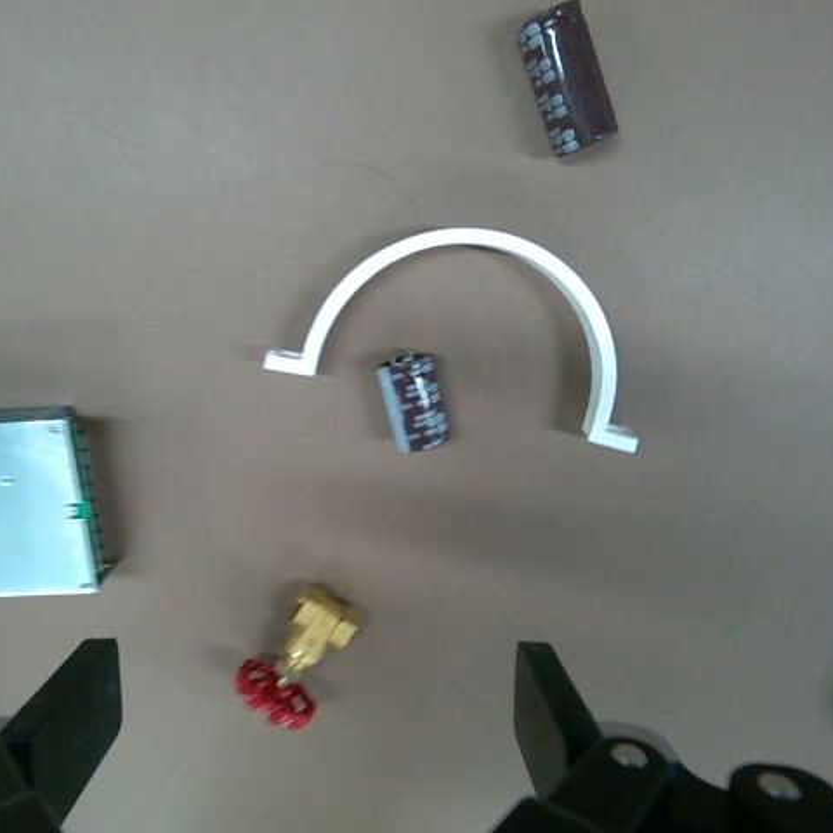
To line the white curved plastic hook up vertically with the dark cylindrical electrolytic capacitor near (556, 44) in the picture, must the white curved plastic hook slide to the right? yes
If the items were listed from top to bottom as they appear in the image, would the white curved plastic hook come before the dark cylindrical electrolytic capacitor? no
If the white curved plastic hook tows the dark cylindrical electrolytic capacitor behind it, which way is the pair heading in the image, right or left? left
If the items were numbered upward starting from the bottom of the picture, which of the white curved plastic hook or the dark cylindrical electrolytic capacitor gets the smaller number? the white curved plastic hook
